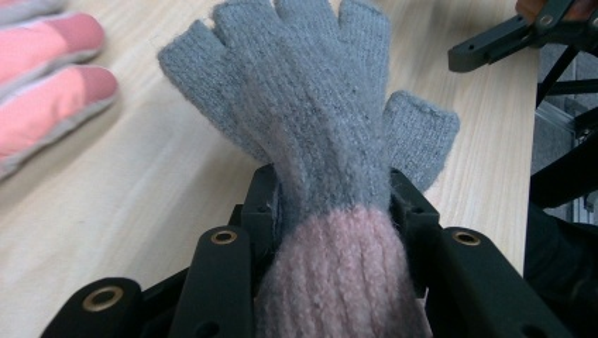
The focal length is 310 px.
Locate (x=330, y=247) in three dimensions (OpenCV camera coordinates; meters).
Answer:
(0.008, 0.018, 0.070)

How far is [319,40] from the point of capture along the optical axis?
0.103m

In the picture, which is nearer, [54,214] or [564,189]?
[54,214]

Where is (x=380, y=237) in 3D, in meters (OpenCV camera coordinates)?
(0.019, 0.016, 0.072)

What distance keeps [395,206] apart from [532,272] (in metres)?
0.334

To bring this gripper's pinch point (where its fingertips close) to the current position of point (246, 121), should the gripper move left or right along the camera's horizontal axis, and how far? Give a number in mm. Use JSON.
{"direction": "left", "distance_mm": 26}

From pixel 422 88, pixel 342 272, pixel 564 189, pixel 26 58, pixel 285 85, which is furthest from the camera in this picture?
pixel 564 189

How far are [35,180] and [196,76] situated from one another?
0.110 m

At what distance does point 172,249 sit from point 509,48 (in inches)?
8.27

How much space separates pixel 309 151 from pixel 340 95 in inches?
0.79

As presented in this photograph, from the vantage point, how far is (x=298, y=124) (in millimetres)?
85

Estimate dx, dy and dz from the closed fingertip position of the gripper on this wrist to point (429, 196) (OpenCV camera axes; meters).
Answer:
(0.073, 0.011, 0.081)

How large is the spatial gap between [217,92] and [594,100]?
1905 millimetres

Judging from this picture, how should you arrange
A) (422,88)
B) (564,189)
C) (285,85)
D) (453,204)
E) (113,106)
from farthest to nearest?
(564,189) > (422,88) > (453,204) > (113,106) > (285,85)

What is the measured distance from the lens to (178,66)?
0.094 m

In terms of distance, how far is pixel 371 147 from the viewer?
0.085 metres

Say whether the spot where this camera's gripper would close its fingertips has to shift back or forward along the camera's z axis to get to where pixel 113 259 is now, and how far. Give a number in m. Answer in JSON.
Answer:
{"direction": "forward", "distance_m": 0.027}

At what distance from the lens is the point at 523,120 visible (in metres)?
0.244

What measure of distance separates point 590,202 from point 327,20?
1369 mm

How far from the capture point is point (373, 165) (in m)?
0.082

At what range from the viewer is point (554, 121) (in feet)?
4.142

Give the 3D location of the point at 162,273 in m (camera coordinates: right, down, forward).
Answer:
(-0.063, 0.050, 0.142)

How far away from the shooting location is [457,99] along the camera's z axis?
23.3 centimetres

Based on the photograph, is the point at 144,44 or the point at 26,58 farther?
the point at 144,44

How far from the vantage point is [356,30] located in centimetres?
12.7

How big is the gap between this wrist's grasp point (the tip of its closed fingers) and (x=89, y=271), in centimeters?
11.3

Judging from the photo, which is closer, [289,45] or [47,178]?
[289,45]
